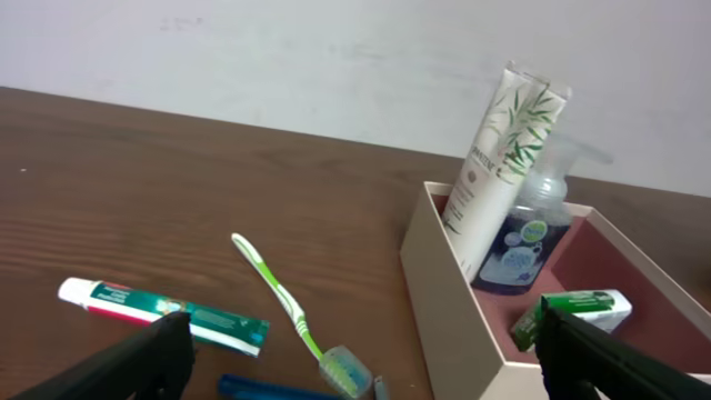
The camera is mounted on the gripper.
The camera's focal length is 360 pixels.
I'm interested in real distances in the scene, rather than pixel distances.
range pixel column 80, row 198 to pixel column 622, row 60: 78.4 cm.
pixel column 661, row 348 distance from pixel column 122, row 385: 37.4 cm.
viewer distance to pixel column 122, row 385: 6.8 cm.
